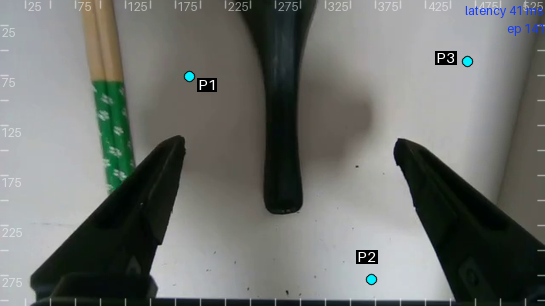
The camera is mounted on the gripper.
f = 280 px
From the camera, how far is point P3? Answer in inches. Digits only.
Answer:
6.3
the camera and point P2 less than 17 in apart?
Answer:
Yes.
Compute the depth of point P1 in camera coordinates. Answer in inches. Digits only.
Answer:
6.0
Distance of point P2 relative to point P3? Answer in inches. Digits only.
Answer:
5.7
